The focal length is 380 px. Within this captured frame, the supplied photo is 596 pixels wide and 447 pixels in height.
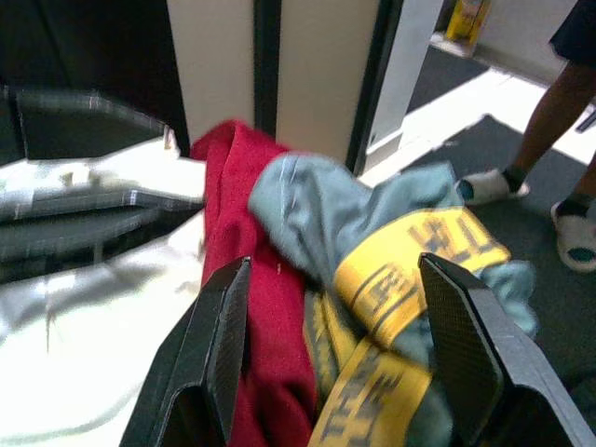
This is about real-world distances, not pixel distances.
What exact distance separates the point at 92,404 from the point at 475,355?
0.363ft

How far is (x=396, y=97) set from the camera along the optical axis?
1.098 metres

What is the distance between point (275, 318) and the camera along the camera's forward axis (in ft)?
0.407

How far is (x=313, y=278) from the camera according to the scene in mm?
144

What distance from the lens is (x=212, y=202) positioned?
0.568 feet

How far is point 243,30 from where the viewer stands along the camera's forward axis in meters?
0.739

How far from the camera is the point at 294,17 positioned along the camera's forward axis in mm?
775

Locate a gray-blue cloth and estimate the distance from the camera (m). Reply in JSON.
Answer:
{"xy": [322, 209], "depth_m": 0.151}

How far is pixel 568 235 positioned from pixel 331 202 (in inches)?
45.03

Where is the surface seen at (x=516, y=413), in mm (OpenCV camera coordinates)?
(39, 35, 68)

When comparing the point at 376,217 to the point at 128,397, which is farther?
the point at 376,217

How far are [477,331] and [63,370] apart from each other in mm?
121

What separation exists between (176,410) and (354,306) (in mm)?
78

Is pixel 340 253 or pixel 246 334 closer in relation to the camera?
pixel 246 334

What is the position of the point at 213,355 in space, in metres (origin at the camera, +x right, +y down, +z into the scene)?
(-0.015, 0.026, 0.072)

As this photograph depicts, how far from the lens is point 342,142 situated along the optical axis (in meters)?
1.082

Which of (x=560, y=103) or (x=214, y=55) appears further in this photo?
(x=560, y=103)

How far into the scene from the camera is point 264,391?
0.114m
